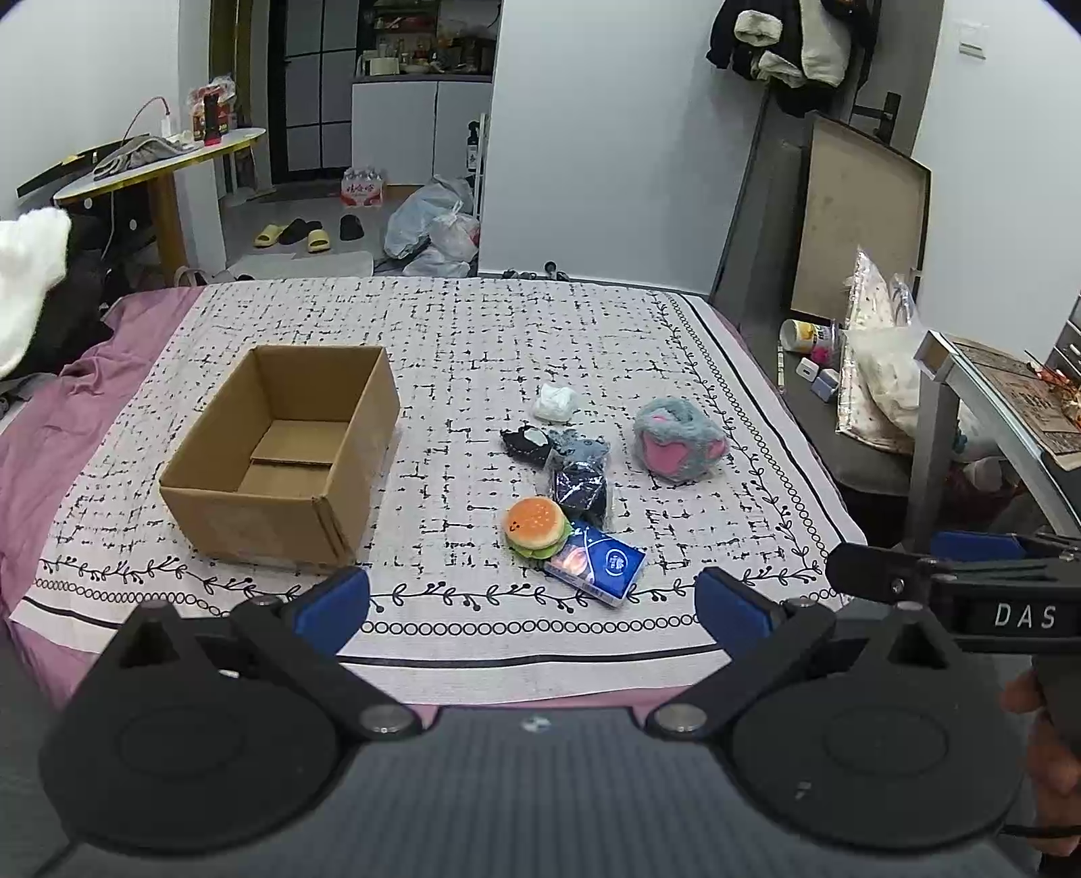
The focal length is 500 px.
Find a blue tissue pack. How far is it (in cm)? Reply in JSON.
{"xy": [594, 562], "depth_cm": 40.7}
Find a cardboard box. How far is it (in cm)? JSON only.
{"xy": [271, 473], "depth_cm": 45.4}
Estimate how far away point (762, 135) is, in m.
1.364
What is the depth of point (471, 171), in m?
1.823
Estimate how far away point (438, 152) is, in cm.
244.2
